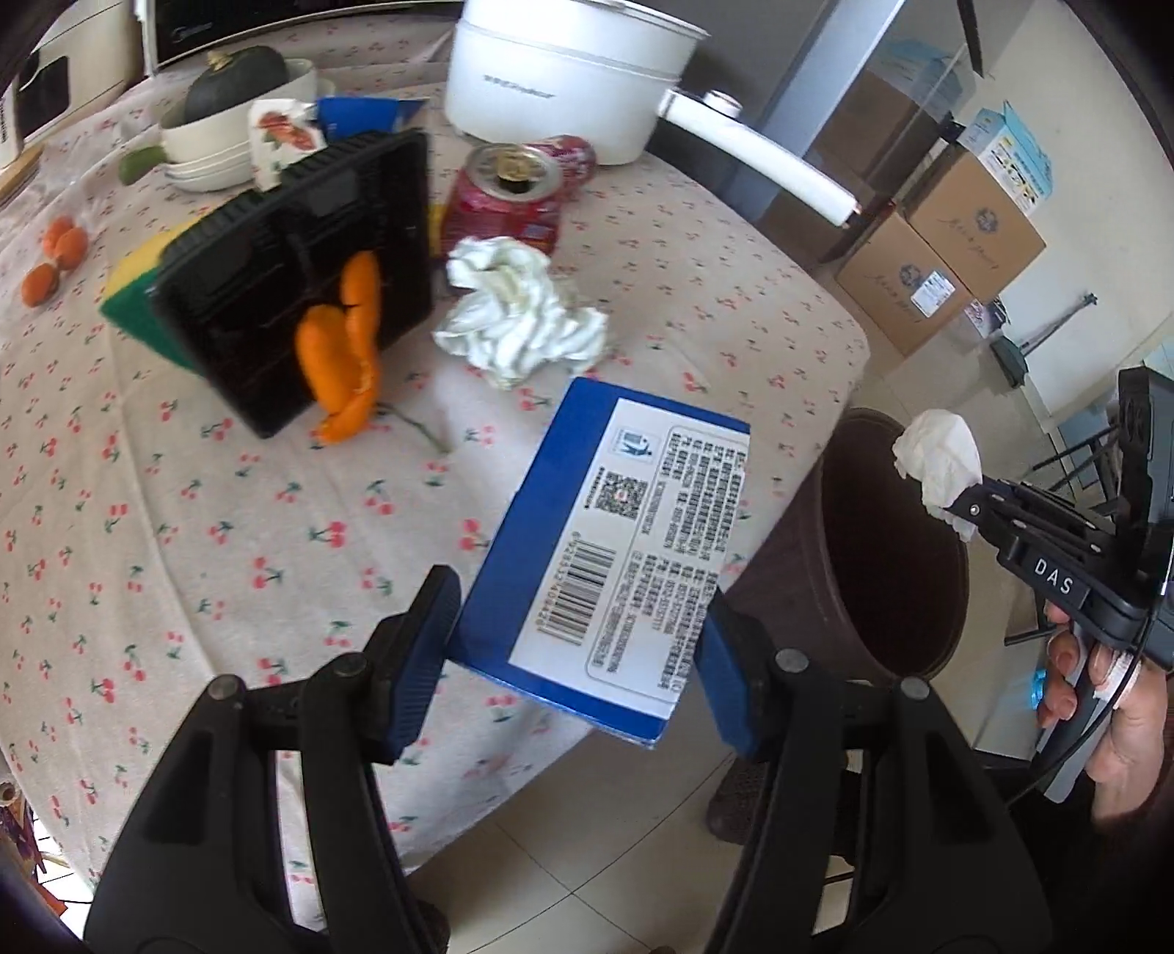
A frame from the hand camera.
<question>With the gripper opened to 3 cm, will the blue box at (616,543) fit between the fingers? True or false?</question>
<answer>false</answer>
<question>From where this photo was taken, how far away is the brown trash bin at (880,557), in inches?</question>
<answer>16.9 in</answer>
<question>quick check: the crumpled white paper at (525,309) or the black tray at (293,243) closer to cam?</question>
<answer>the black tray</answer>
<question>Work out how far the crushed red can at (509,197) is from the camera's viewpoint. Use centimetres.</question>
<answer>17.9 cm</answer>
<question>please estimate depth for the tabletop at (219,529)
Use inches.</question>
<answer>6.2 in</answer>
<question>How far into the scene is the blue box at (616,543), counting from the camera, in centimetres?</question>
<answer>11.4 cm</answer>
